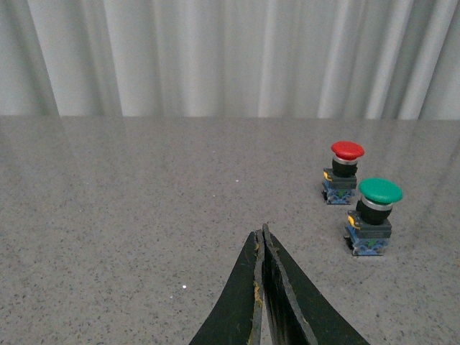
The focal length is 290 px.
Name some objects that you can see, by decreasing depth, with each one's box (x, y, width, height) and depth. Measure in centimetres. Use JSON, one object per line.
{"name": "red push button", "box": [331, 141, 33, 20], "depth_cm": 33.8}
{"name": "green push button", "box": [359, 178, 43, 27], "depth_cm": 26.6}

